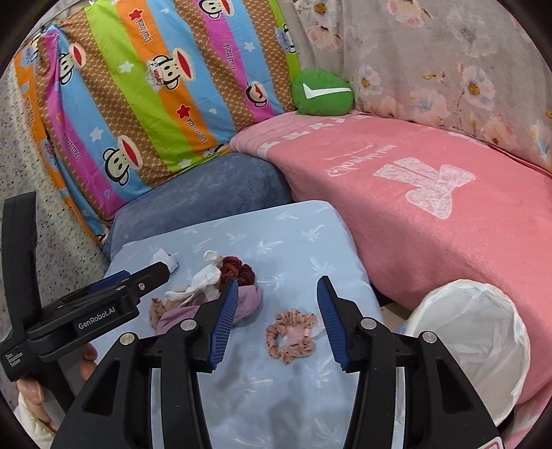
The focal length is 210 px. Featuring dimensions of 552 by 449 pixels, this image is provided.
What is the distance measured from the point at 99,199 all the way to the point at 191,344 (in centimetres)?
104.5

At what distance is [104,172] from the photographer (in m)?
0.687

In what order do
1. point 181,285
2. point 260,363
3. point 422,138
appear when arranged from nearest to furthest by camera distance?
point 260,363
point 181,285
point 422,138

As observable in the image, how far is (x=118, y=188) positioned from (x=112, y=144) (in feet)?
0.686

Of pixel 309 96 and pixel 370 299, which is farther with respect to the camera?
pixel 309 96

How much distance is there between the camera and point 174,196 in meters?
0.783

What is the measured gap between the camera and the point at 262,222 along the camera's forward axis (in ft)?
1.603

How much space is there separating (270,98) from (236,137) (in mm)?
293

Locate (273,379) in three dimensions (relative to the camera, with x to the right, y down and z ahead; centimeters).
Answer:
(-0.5, 18.8, 22.8)

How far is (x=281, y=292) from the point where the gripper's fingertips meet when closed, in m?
0.214

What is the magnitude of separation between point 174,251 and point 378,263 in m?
0.491

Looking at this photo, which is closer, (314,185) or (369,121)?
(314,185)

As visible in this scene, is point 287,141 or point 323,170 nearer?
point 323,170

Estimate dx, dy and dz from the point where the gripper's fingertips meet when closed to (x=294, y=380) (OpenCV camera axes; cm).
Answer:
(2.0, 14.9, 9.3)

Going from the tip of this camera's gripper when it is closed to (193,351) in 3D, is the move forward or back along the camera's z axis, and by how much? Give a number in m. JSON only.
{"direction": "back", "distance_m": 0.061}

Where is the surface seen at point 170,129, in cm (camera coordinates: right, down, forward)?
(-47.9, -46.0, 79.3)

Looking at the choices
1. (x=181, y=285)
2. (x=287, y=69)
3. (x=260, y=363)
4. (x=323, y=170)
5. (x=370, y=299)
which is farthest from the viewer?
(x=287, y=69)

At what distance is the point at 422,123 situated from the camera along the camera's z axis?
731 mm

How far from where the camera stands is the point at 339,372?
21.7 centimetres

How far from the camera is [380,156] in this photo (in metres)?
0.534

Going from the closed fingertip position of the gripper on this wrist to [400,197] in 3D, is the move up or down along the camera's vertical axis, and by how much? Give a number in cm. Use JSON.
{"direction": "up", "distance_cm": 10.8}

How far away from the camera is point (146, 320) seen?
335 mm

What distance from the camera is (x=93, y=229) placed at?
768 millimetres

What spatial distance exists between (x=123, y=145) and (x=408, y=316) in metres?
1.201

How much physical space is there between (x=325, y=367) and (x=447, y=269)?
0.889 ft

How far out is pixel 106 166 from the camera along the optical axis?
0.684 m

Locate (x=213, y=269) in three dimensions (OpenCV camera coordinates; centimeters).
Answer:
(-9.8, 5.6, 31.6)
